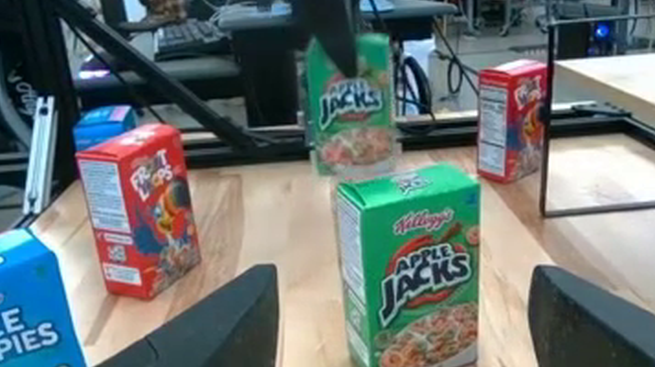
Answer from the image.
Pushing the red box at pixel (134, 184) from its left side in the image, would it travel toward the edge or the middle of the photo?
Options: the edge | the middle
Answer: the middle
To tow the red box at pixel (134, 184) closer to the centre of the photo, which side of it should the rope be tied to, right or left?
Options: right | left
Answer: right
